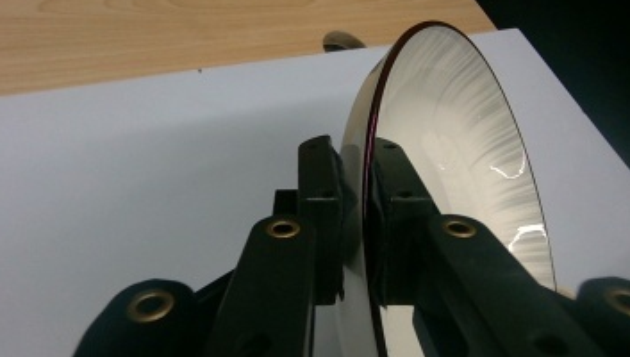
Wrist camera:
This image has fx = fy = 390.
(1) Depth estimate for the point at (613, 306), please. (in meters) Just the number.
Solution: 0.059
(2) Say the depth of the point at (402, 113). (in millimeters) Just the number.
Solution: 177
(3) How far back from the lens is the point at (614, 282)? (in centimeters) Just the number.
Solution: 6.5
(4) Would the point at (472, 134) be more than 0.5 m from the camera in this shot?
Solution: Nope
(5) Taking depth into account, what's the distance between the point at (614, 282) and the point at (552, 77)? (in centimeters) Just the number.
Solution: 45.7
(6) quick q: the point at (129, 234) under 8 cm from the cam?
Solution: Nope
